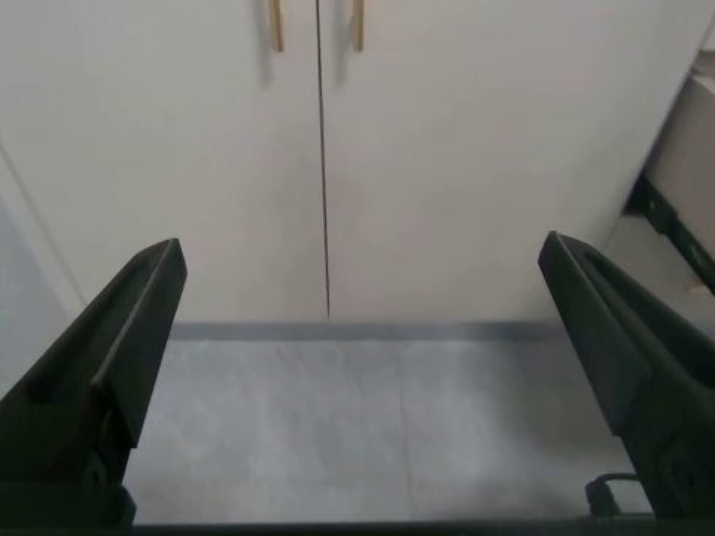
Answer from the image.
What is the depth value of the point at column 356, row 90? Measure in centimeters. A rough figure will do. Answer: The depth is 57 cm.
Verify: the point at column 325, row 179 has smaller depth from the camera than the point at column 380, row 359. Answer: yes
Quick one: the point at column 492, row 298 nearer the lens than the point at column 520, row 353? Answer: yes
Where along the depth axis is the point at column 145, row 209, counting from the camera? Measure in centimeters. A rough figure will do. Answer: The camera is 68 cm from the point at column 145, row 209.
What distance separates the point at column 21, row 222 from the camera? Measure in centimeters. A rough figure will do. Answer: 68 cm.
